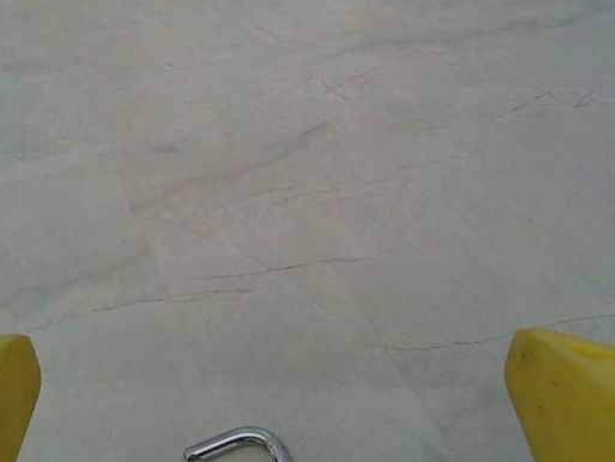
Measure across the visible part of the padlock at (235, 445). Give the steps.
Physical size ≈ 2.8 cm
Edge pixels: (192, 445), (286, 445)
Apparent size = 286 - 192 = 94 px
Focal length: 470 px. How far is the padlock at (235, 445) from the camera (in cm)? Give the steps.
Distance = focal length * physical size / apparent size = 470 * 2.8 / 94 = 14.0 cm
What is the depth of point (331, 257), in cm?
17.3
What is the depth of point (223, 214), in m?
0.191
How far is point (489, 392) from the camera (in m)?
0.139
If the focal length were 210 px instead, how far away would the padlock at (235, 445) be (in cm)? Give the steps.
Distance = focal length * physical size / apparent size = 210 * 2.8 / 94 = 6.3 cm
